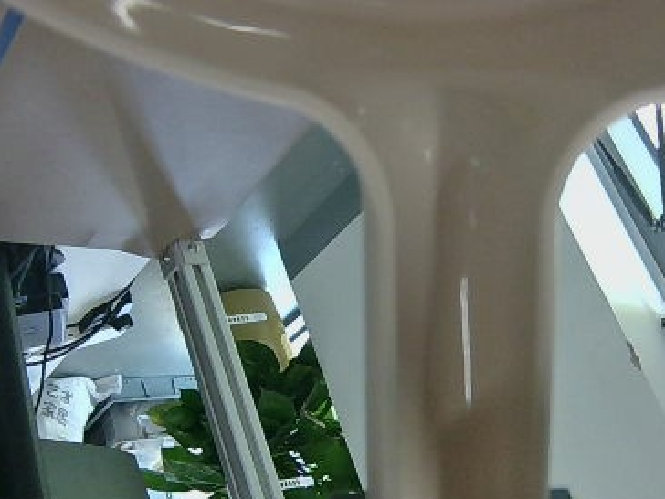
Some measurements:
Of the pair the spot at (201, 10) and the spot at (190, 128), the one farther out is the spot at (190, 128).
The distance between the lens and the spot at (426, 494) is 5.7 inches.
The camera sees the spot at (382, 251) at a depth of 5.6 inches.
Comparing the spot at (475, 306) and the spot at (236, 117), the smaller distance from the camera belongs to the spot at (475, 306).
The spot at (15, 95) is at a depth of 21.7 inches.
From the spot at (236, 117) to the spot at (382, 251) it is 20.1 inches.
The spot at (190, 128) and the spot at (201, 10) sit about 18.5 inches from each other.
